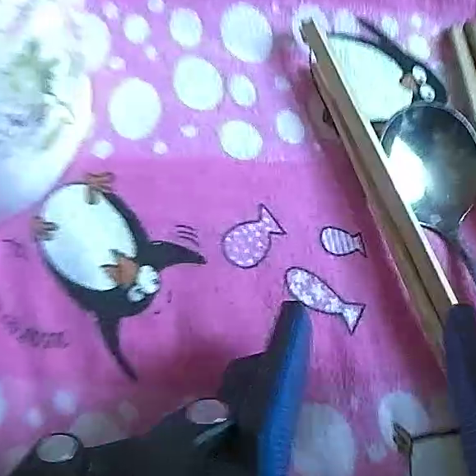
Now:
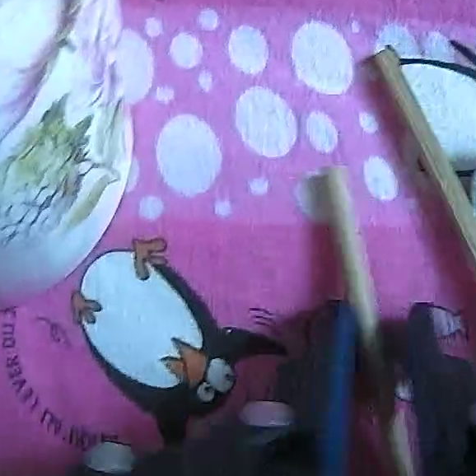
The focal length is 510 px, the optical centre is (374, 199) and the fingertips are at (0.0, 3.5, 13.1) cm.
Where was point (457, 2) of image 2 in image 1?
out of view
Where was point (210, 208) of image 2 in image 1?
[149, 149]
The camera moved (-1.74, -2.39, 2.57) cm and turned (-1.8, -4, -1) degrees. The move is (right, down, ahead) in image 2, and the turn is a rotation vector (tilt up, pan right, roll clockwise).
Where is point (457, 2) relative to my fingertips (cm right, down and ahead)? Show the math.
Match in image 1: out of view, so can't triangulate
Depth by eye ≈ 15.8 cm
Right of the camera ≈ 2.7 cm
Down from the camera ≈ -6.5 cm
Offset = (right, down, depth) - fingertips = (2.7, -6.5, 15.8) - (0.0, 3.5, 13.1) = (2.7, -10.0, 2.7) cm
Is that point where the fingertips would close? no
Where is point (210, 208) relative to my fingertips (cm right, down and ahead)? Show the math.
Match in image 1: (149, 149)
Lens distortion: noticeable, but triangulation still works here
Without the rotation = (149, 149) rotated by (1.8, 4, 1) degrees = (191, 131)
Parallax in y = 131 - 208 = -77 px
Pixels from centre = 131 - 199 = -68 px
Depth = (focal length × move down - pixels from centre × move ahead) / parallax = (510 × (-2.39) - (-68) × 2.57) / (-77) = (-1218.9 - (-174.76)) / (-77) = -1044.14 / (-77) = 13.6 cm
Right of the camera ≈ -4.5 cm
Down from the camera ≈ 0.3 cm
Offset = (right, down, depth) - fingertips = (-4.5, 0.3, 13.6) - (0.0, 3.5, 13.1) = (-4.5, -3.2, 0.5) cm
Is that point where the fingertips would close? no
